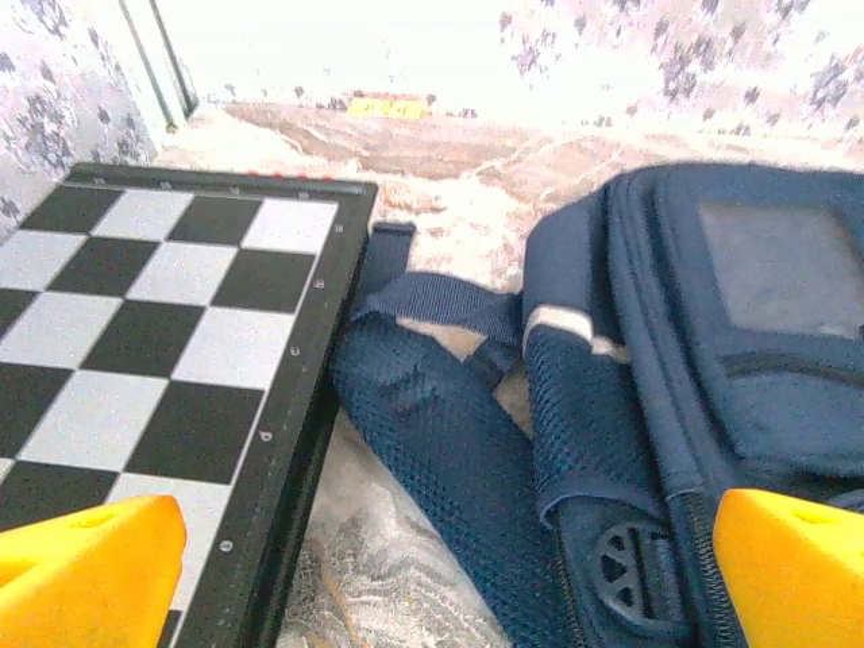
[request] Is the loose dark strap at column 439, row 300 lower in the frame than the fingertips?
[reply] no
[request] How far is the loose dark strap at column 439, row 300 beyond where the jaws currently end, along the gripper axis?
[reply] 0.154 m
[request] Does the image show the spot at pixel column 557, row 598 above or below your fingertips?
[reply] below
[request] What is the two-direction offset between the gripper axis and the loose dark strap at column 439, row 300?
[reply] left 0.003 m; down 0.022 m
